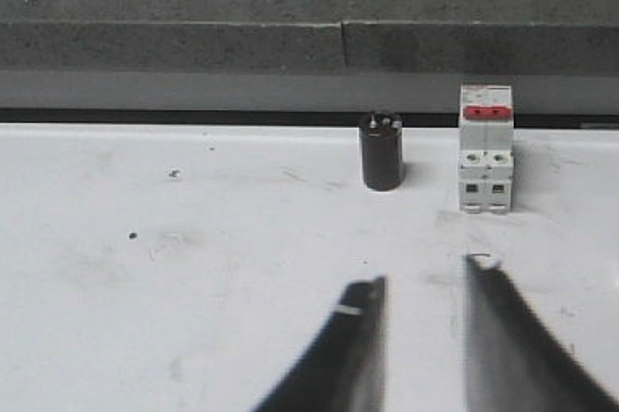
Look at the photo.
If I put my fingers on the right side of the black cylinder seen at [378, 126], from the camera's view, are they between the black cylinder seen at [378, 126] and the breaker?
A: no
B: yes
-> B
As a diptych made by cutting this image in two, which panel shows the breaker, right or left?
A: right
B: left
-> A
